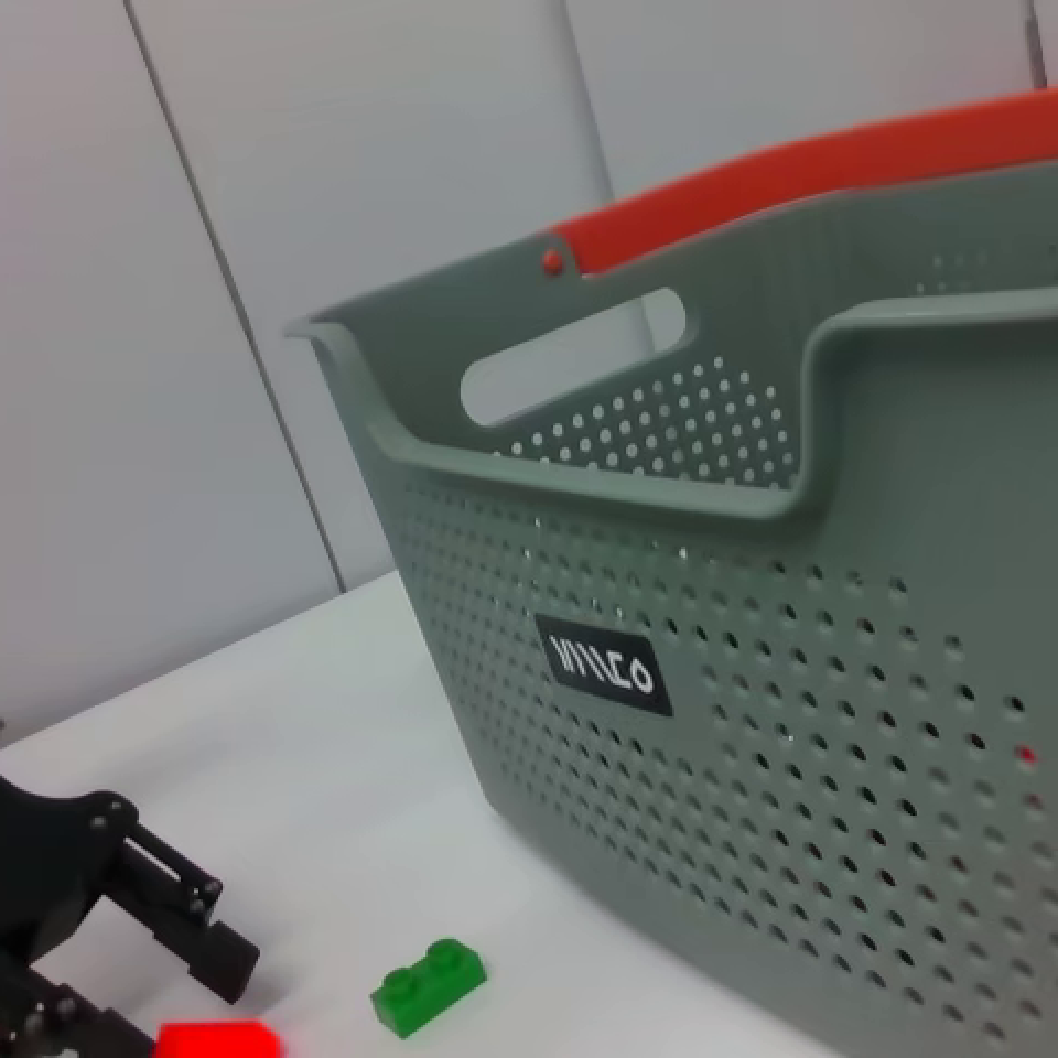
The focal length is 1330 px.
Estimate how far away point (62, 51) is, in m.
0.693
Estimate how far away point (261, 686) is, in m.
0.700
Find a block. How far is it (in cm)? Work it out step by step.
Pixel: (417, 992)
Endpoints: (379, 1018), (475, 952)
Apparent size = sqrt((475 - 379)^2 + (1018 - 952)^2) = 116 px
Actual size: about 3.4 cm
Depth = focal length * actual size / apparent size = 1330 * 3.4 / 116 = 39.0 cm
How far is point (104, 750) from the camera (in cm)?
67.7
